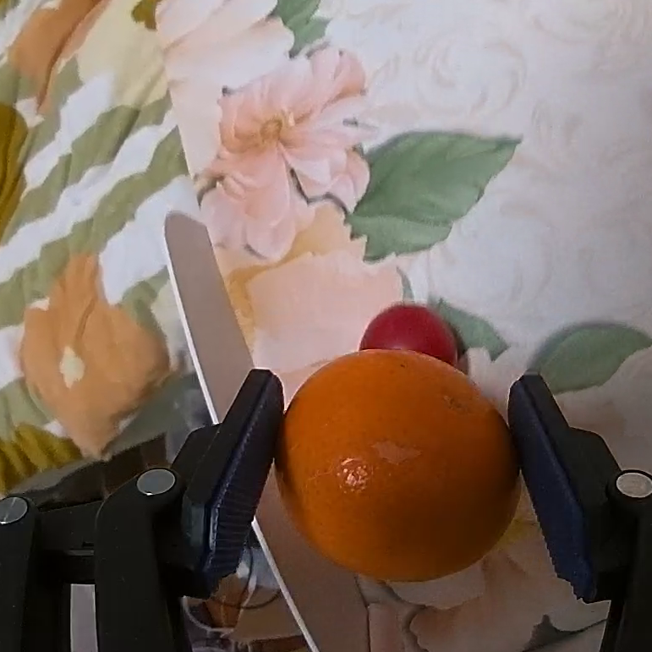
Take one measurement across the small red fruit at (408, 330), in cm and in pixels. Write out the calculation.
Real size ~ 2.7 cm
Edges: (369, 324), (455, 338)
Apparent size = sqrt((455 - 369)**2 + (338 - 324)**2) = 87 px
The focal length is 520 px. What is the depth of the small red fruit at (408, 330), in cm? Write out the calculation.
Distance = focal length * real size / apparent size = 520 * 2.7 / 87 = 16.1 cm
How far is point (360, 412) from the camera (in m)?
0.10
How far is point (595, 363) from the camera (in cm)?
15.5
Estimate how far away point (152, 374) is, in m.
0.51
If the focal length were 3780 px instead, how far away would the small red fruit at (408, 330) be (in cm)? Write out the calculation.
Distance = focal length * real size / apparent size = 3780 * 2.7 / 87 = 117.3 cm
